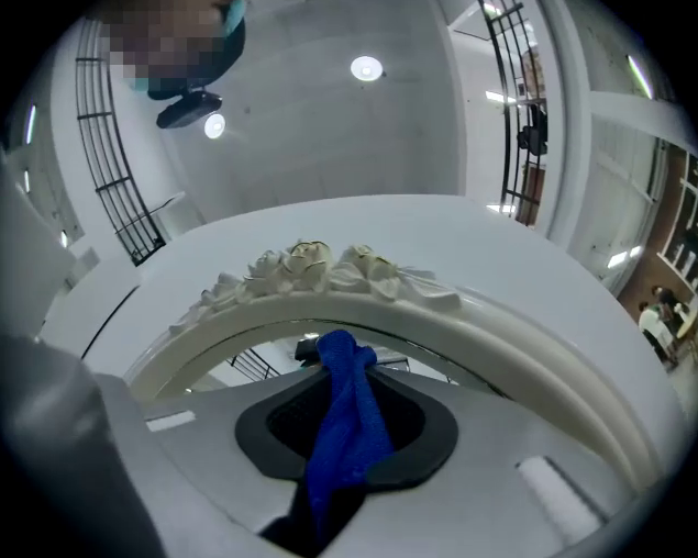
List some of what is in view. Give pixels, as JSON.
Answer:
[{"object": "cloth", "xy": [347, 426]}]

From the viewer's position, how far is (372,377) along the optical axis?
0.09 metres

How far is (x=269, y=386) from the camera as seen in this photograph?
0.07 m

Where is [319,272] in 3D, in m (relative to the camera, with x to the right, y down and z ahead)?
(-0.029, -0.006, 0.158)

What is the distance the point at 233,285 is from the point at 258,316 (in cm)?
5.1

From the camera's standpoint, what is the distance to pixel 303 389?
7.2cm

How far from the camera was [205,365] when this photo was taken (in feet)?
0.51

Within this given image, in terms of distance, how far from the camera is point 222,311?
6.23 inches

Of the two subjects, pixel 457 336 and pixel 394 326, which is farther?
pixel 394 326

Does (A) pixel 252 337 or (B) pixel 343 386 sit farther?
(A) pixel 252 337

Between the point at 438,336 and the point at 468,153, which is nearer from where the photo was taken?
the point at 438,336

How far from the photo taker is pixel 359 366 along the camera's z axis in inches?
3.84

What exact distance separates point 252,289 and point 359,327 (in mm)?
122

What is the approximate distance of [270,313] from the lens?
0.543 ft

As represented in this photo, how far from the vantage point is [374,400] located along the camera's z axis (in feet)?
0.27

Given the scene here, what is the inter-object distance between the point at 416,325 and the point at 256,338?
175mm

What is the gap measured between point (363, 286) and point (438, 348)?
0.256 ft

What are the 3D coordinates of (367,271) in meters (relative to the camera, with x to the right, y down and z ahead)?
(0.016, -0.006, 0.145)
